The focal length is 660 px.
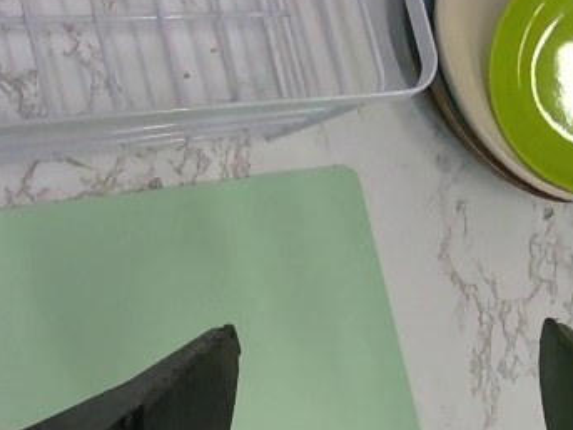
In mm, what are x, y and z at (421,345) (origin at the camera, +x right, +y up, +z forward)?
(83, -80, 393)

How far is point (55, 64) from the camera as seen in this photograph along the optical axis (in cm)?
34.7

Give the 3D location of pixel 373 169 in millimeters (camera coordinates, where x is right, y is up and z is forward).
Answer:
(54, 28, 405)

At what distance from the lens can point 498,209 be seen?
1.437 feet

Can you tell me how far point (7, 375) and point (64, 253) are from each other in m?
0.060

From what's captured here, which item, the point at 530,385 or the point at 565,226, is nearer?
the point at 530,385

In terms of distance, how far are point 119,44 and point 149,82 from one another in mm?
24

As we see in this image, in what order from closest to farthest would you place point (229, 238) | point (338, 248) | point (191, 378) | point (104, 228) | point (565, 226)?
point (191, 378)
point (104, 228)
point (229, 238)
point (338, 248)
point (565, 226)

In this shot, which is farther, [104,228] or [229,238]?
[229,238]

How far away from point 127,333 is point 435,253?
0.191 metres

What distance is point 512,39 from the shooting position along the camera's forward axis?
0.391m

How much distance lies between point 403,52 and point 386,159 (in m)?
0.076

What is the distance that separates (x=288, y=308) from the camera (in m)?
0.364

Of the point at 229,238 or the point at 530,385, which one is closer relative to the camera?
the point at 229,238

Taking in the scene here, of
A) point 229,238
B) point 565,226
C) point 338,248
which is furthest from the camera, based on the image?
point 565,226

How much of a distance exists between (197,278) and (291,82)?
12.9 cm

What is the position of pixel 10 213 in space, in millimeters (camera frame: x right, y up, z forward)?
(-124, 0, 323)

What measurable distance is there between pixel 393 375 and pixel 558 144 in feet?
0.580

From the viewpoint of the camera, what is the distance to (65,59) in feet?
1.146

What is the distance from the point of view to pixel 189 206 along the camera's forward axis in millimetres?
355

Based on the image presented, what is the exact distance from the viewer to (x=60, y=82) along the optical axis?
1.133ft

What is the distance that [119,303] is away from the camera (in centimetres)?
33.2

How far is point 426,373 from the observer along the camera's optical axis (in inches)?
15.35
